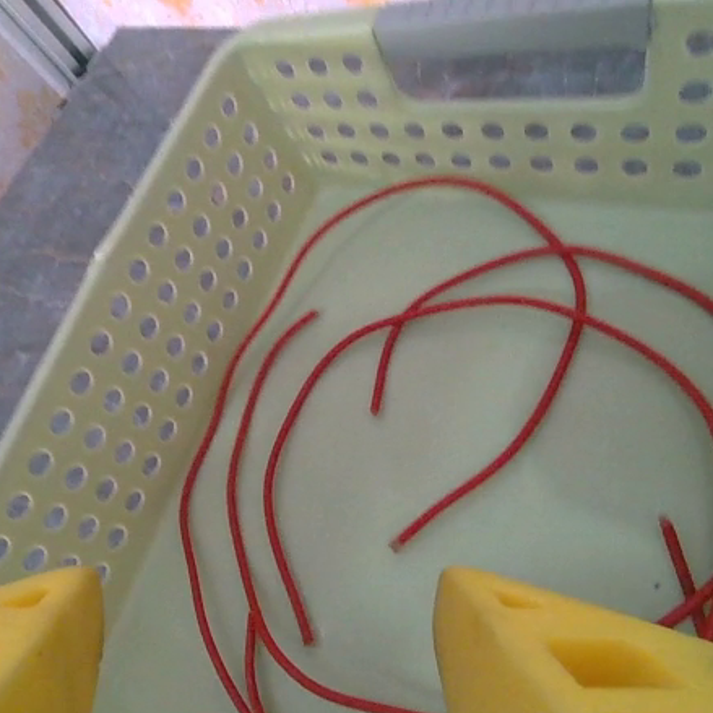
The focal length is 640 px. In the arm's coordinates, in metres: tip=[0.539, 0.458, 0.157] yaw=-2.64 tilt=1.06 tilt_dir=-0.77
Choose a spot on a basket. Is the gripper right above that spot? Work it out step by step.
Basket: at (296, 124)
Where the gripper would land: (461, 660)
Offset right in the picture ≈ -0.025 m
Offset up in the picture ≈ 0.195 m
Picture right, in the arm's axes = (cos(yaw), sin(yaw)) = (cos(-2.64), sin(-2.64)) = (-0.877, -0.481)
Picture up, in the arm's axes = (-sin(yaw), cos(yaw)) = (0.481, -0.877)
Move = offset right · picture right + offset up · picture up = -0.025 · (-0.877, -0.481) + 0.195 · (0.481, -0.877) = (0.116, -0.159) m
Target = tip + move = (0.539, 0.458) + (0.116, -0.159) = (0.655, 0.299) m
Length of the move = √(0.116² + (-0.159)²) = 0.197 m
Lined up (within 0.02 m)? 0.197 ≥ 0.02, so no
